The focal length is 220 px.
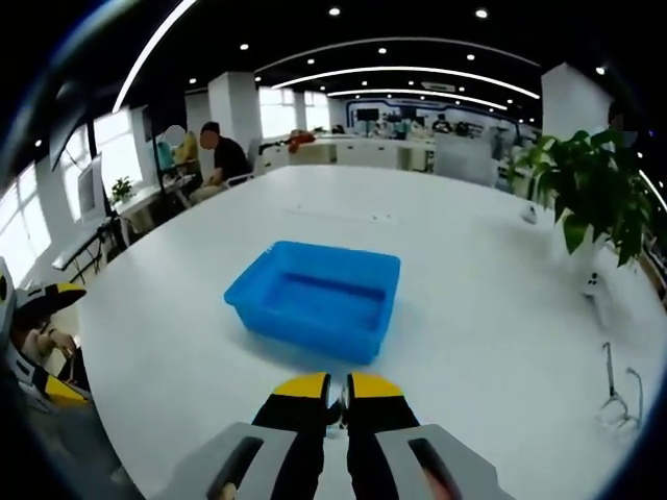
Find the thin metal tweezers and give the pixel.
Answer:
[334,404]

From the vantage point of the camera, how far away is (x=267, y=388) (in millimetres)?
179

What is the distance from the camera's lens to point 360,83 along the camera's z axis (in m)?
4.231

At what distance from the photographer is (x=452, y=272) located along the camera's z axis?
0.302 m

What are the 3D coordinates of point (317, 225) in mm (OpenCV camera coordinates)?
(-39, -85, 450)

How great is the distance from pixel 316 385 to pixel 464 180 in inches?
62.45

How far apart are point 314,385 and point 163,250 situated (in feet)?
1.806

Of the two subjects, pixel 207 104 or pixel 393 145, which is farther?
pixel 207 104

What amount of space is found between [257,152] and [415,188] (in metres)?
1.696

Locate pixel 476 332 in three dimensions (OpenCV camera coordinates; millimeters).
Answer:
(163, 77, 211)

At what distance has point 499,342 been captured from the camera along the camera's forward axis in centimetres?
19.3

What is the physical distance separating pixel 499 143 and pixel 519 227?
2.862 metres

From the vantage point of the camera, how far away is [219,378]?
0.183 m

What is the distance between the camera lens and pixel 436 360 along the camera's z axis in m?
0.191

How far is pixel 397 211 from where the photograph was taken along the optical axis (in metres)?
0.493

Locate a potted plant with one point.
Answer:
(589, 199)

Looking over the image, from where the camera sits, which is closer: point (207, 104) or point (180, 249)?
point (180, 249)

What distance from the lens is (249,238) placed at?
0.426 m

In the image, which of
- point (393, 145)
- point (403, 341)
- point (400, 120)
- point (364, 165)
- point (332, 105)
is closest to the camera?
point (403, 341)
